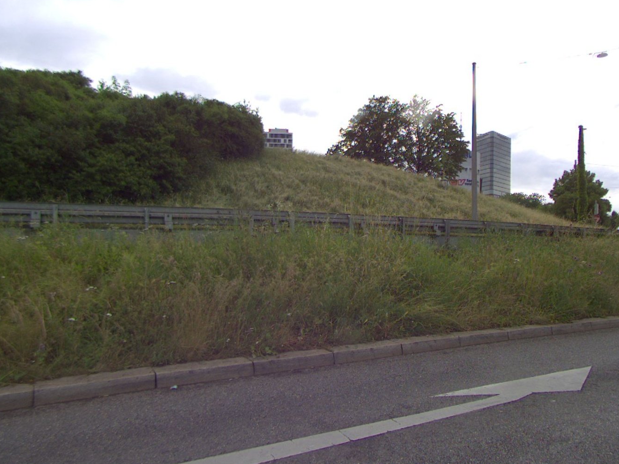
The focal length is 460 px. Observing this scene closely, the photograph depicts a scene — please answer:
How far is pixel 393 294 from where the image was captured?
23.3 ft

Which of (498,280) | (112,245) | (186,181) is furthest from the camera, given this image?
(186,181)

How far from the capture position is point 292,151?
39.7 metres

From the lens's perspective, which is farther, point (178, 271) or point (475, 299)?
point (475, 299)

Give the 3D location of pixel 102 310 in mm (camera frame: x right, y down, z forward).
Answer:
(-2372, 860, 5265)

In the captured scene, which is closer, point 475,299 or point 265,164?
point 475,299

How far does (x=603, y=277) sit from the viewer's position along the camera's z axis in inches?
343

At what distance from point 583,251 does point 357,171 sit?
28.0 metres

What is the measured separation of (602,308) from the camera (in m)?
8.24

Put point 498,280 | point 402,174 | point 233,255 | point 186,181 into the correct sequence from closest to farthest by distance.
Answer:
point 233,255 → point 498,280 → point 186,181 → point 402,174

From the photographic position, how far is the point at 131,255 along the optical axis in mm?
6104

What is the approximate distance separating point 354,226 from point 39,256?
5027 millimetres

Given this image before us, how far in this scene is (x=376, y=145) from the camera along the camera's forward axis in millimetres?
53150

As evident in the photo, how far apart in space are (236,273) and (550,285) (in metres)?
5.54

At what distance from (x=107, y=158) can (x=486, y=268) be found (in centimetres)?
1837

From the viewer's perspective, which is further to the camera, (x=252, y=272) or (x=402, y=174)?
(x=402, y=174)

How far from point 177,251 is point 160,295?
0.88m

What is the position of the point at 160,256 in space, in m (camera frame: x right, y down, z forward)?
(-2.17, 0.34, 6.72)

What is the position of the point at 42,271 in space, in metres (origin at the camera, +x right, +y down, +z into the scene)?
(-3.41, 0.48, 5.88)

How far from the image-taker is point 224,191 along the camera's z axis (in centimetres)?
2662

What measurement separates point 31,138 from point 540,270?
20.5 meters

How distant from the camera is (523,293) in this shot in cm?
784

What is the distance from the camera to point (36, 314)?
4.88m
